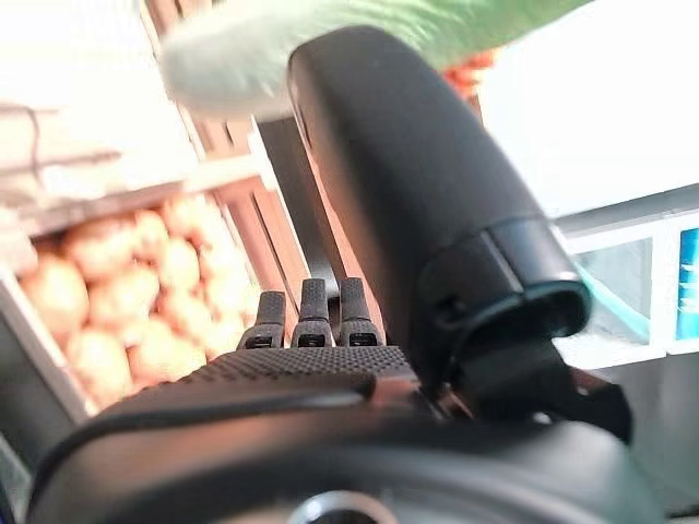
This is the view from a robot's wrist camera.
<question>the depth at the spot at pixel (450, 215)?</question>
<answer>5.7 cm</answer>
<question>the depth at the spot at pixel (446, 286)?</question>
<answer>5.5 cm</answer>
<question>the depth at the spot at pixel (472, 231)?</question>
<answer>5.5 cm</answer>
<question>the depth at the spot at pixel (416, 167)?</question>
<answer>6.2 cm</answer>
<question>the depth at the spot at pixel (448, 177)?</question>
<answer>6.0 cm</answer>
